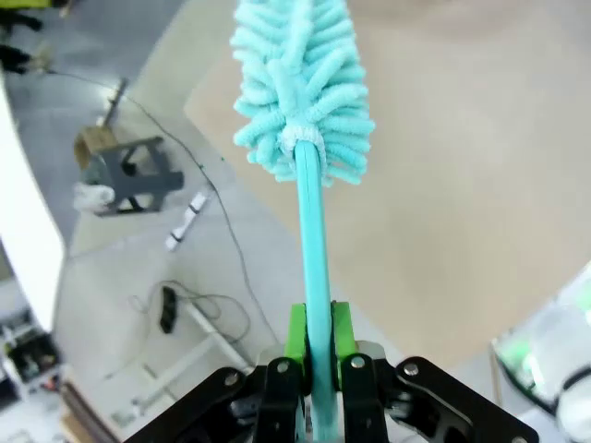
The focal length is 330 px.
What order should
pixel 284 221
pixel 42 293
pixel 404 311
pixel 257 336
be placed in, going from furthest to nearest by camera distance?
pixel 257 336 > pixel 42 293 > pixel 284 221 > pixel 404 311

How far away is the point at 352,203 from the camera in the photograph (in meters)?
0.448

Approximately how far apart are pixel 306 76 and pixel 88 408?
1613 mm

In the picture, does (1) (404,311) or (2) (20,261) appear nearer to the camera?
(1) (404,311)

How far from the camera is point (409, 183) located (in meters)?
0.411

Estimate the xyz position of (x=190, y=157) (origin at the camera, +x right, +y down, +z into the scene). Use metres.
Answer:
(-0.557, -0.358, 1.632)

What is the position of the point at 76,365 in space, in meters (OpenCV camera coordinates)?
(-2.624, 1.632, 3.078)

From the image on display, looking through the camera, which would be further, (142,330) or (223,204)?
(142,330)

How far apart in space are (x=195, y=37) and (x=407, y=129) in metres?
1.532

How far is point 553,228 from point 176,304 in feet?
6.408

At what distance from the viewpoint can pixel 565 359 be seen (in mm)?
369

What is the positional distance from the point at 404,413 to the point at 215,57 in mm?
1679

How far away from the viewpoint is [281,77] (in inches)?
5.76

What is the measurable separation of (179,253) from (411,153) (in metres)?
1.637

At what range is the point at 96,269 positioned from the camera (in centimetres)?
224.3

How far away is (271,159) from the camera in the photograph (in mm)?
158

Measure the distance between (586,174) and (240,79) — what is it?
50.8cm

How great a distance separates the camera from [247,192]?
1.532 metres

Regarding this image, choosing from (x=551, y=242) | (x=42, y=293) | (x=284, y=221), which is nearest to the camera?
(x=551, y=242)

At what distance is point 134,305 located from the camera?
211.5 cm

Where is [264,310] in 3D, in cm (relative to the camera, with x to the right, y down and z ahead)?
(-17.5, 41.9, 164.3)

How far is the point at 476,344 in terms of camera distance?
16.57 inches

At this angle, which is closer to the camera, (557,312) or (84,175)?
(557,312)
